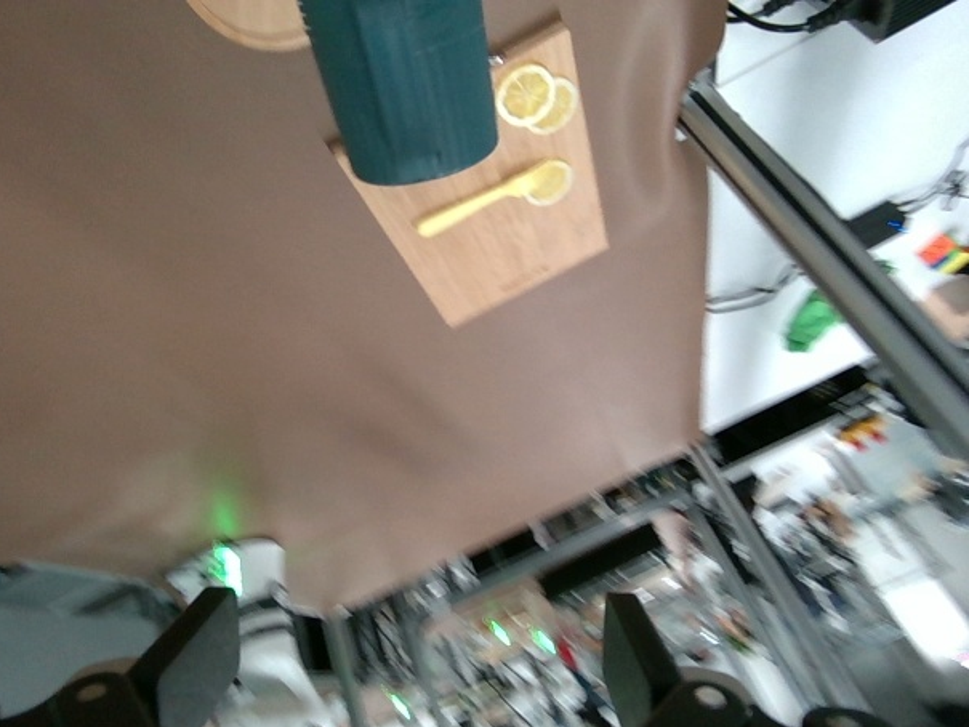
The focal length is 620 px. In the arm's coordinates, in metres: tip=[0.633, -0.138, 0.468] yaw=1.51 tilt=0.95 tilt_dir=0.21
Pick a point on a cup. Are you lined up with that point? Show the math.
Cup: pixel (401, 80)
Going straight down, the gripper lands: above the picture
Error right in the picture ~ 0.059 m
Error up in the picture ~ 0.036 m (as if seen from straight overhead; perspective puts the point's pixel below the landing spot)
Picture right, in the arm's axes = (cos(yaw), sin(yaw)) = (cos(1.51), sin(1.51)) = (0.061, 0.998)
Picture up, in the arm's axes = (-sin(yaw), cos(yaw)) = (-0.998, 0.061)
Move = error right * picture right + error up * picture up = 0.059 * (0.061, 0.998) + 0.036 * (-0.998, 0.061) = (-0.032, 0.061) m
New position = tip + move = (0.633, -0.138) + (-0.032, 0.061) = (0.601, -0.077) m
Distance to move = sqrt((-0.032)**2 + 0.061**2) = 0.069 m
Lined up (within 0.02 m)? 0.069 >= 0.02, so no
